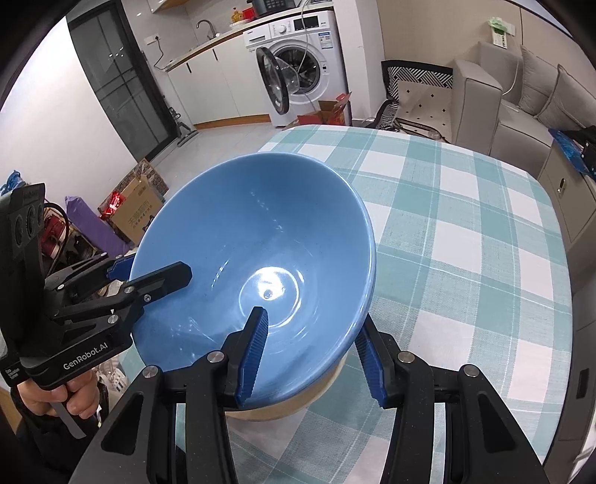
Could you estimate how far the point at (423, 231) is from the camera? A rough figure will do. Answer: 29 cm
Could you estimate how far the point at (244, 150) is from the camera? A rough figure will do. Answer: 145 cm
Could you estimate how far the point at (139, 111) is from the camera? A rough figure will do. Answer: 140 cm
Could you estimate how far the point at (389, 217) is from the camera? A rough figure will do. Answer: 32 cm
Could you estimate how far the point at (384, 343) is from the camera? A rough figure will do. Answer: 9 cm
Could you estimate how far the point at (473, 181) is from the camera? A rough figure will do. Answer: 32 cm
